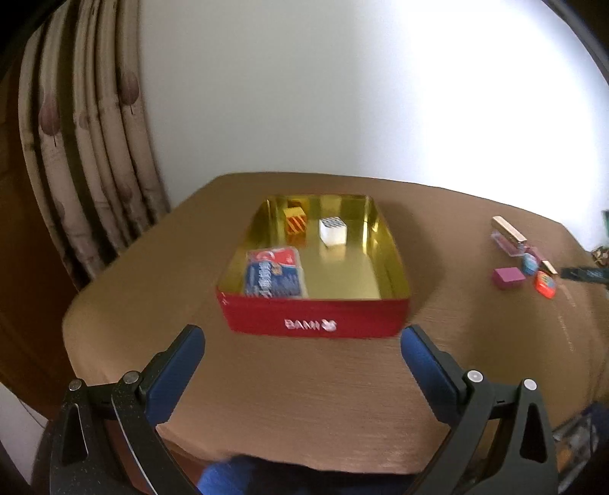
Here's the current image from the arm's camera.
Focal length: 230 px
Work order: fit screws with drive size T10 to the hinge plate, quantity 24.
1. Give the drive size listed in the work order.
The drive size listed is T10.
2. How far is the spot at (275, 277) from me, looking through this camera? Roughly is fine.
around 233 mm
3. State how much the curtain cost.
Can't tell from a photo.
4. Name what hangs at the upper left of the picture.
A striped curtain.
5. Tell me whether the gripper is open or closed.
The gripper is open.
